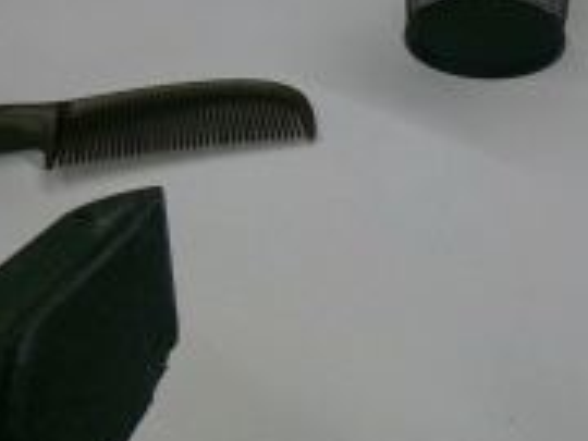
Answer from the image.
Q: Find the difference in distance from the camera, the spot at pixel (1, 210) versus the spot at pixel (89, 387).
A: 21.1 cm
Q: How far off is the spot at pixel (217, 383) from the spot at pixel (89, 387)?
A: 14.3 cm
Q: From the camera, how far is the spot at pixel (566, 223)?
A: 24.8 cm
